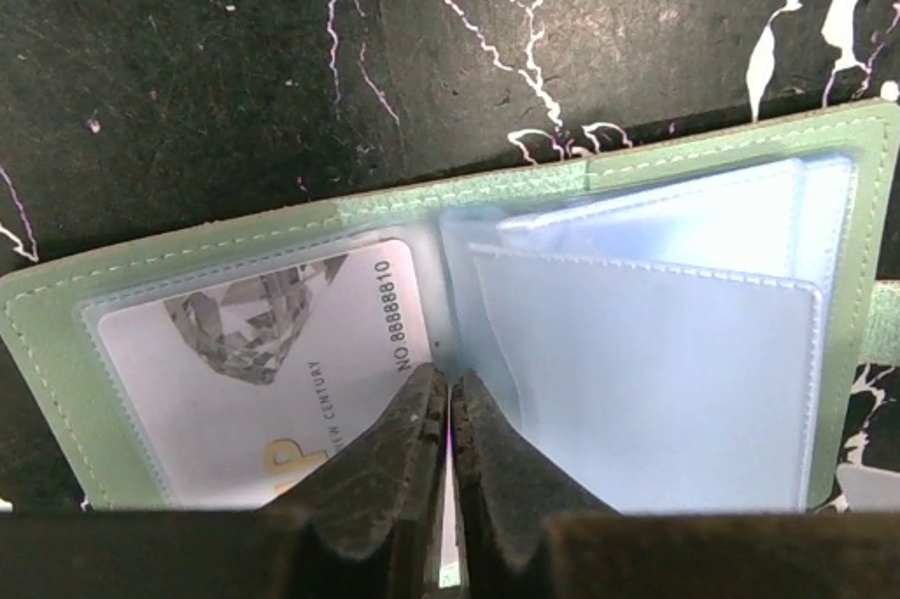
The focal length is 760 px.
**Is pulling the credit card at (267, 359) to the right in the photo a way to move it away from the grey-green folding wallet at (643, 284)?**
no

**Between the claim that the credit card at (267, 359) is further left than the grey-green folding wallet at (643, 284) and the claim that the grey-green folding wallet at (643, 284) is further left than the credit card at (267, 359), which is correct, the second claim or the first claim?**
the first claim

